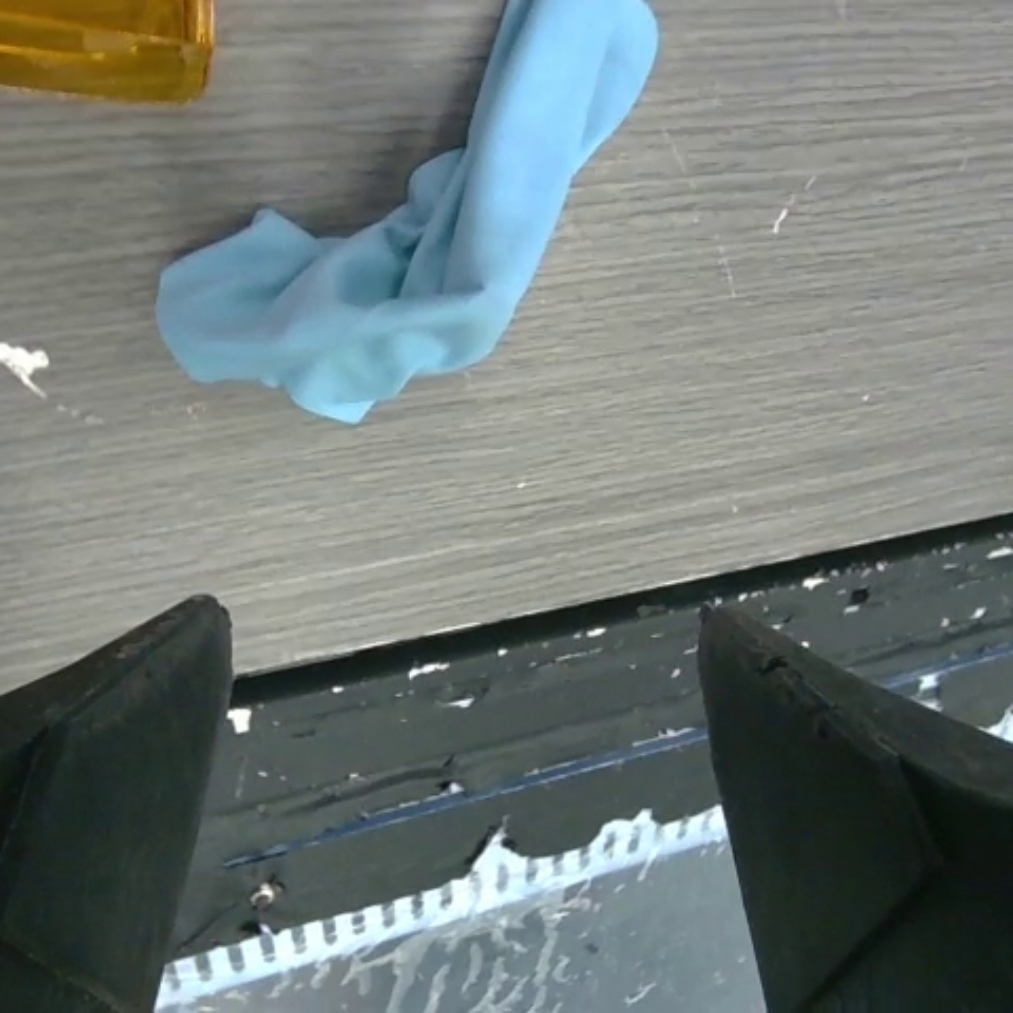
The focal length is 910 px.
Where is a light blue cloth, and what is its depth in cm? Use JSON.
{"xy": [294, 311], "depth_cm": 18.3}
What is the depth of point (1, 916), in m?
0.079
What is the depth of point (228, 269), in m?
0.193
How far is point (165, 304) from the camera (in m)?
0.191
